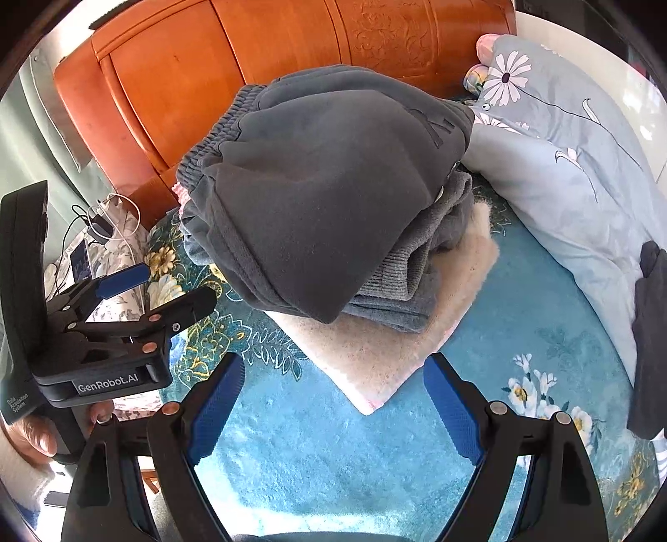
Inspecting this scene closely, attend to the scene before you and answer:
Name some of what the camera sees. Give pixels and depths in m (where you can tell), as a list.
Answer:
- dark garment [650, 342]
- grey knit garment [400, 284]: 0.129 m
- pale blue flowered duvet [563, 159]
- phone [84, 259]

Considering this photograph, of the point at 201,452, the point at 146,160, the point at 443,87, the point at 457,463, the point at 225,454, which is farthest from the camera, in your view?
the point at 443,87

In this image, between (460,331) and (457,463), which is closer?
(457,463)

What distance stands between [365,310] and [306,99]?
5.96 inches

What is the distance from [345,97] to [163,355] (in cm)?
17.2

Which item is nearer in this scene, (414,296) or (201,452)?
(201,452)

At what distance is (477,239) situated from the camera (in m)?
0.18

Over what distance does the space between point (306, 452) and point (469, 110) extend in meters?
0.39

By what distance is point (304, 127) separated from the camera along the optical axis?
145mm

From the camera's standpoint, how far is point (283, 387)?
1.022ft

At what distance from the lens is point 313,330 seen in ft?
0.57

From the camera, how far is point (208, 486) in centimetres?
25.2

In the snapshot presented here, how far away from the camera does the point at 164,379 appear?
0.08m

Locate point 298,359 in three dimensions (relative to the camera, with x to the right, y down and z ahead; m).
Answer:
(-0.045, 0.098, 0.330)

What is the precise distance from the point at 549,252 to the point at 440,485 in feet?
1.37

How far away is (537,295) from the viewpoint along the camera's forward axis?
0.31 meters

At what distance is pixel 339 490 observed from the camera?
0.760 ft

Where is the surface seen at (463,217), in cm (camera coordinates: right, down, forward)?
(10.2, -5.3, 17.6)
